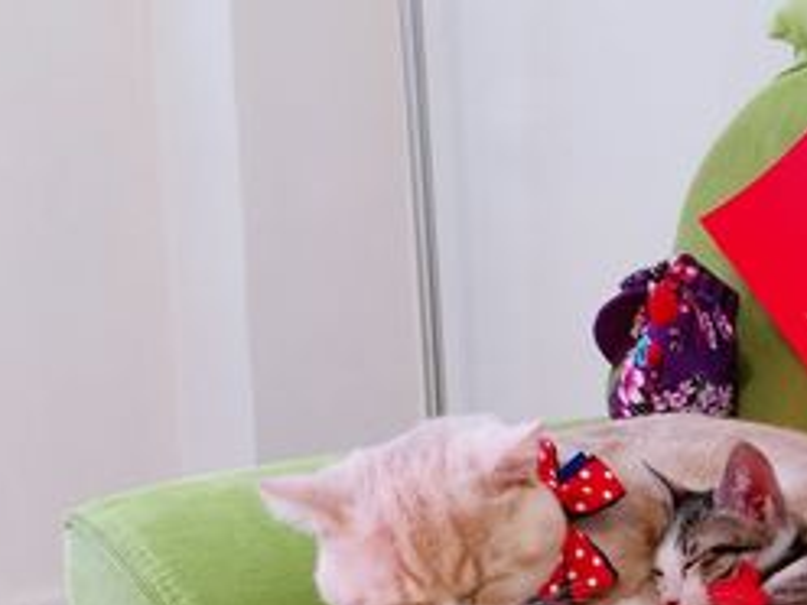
[request] how long the red ribbon bow seen at (580, 548) in real life
Give it in cm. Number only.
[reply] 8
[request] Measure the width of the purple floral ball ornament seen at (671, 343) from the image. Give it in cm. Number only.
[reply] 10
